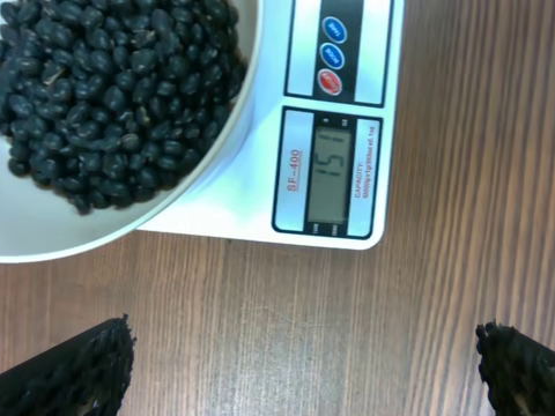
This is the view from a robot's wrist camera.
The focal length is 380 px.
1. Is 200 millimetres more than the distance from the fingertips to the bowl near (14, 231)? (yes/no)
Yes
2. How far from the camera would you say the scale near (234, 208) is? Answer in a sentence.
It's roughly 201 millimetres from the lens.
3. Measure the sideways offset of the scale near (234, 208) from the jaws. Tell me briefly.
Best guess: 43 millimetres to the left.
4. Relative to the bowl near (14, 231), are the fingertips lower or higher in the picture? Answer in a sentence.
The fingertips are lower in the picture.
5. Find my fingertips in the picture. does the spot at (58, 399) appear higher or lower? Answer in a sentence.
The spot at (58, 399) is lower in the picture.
